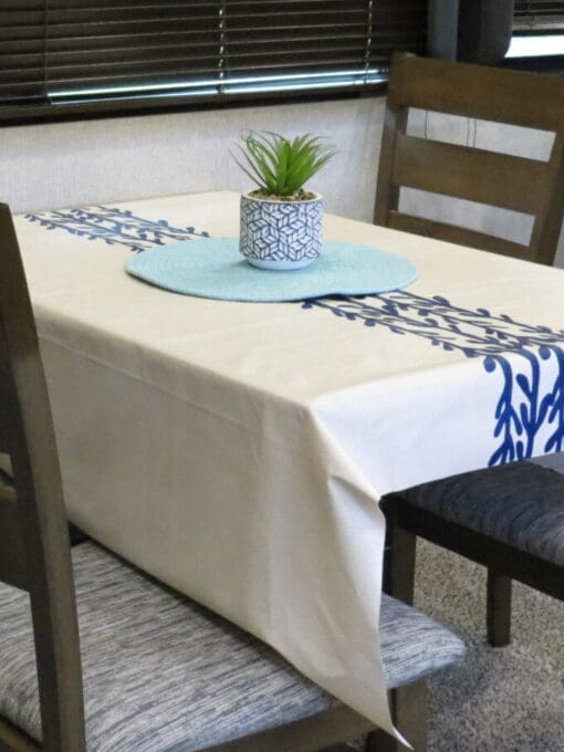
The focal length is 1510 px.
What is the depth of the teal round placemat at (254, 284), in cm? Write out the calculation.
Endpoints: (126, 266), (417, 275)
Real size ≈ 37.7 cm
Size in pixels = √((417 - 126)² + (275 - 266)²) = 291 px
Distance = focal length · real size / size in pixels = 1510 · 37.7 / 291 = 195.6 cm
